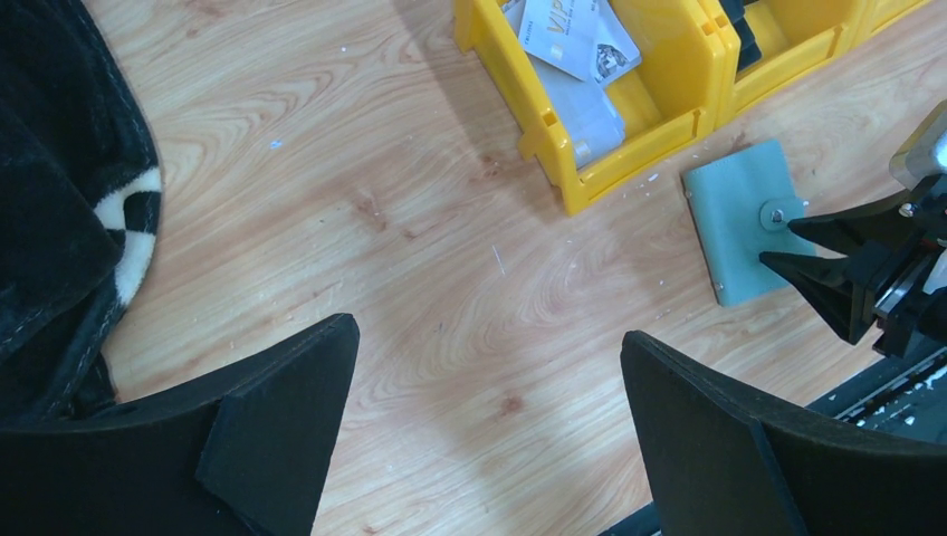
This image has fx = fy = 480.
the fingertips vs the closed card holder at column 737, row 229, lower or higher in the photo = lower
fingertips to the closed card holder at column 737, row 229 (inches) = 10.9
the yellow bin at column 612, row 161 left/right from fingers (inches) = right 3.2
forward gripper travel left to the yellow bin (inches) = 6.9
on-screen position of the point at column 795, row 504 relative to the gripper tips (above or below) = below
